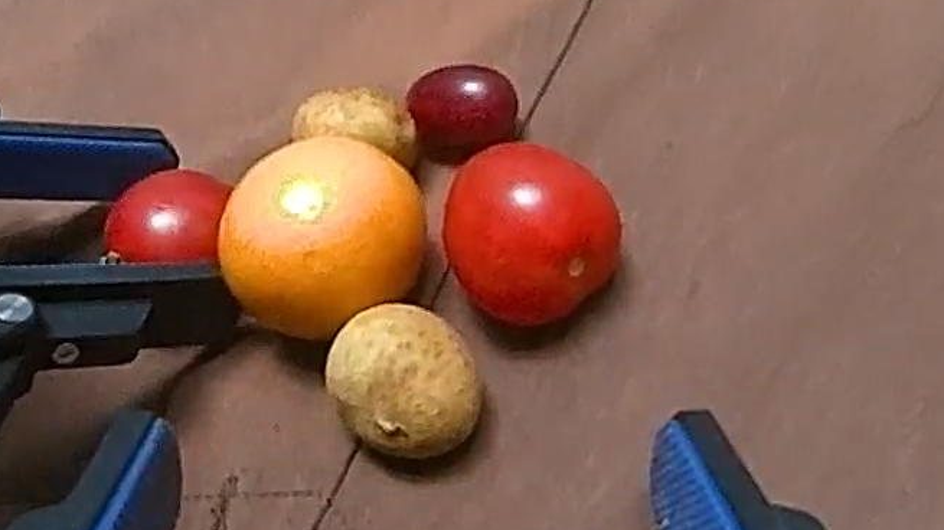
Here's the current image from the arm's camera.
<question>If this photo were flipped vertically, which side would the large shiny orange @ (322, 229) be on, left or right?</question>
<answer>left</answer>
<question>Which way, left or right in the camera's view, would the red tomato @ (531, 229) move if kicked on the side turned away from the large shiny orange @ (322, 229)?</question>
<answer>left</answer>
<question>If you crop this photo a little at a time from the top edge, which of the red oval fruit @ (466, 105) or the large shiny orange @ (322, 229) gets cut off first?</question>
<answer>the red oval fruit</answer>
<question>Turn the image a quarter turn counterclockwise. Which of the large shiny orange @ (322, 229) or the red oval fruit @ (466, 105) would then be further left?</question>
<answer>the red oval fruit</answer>
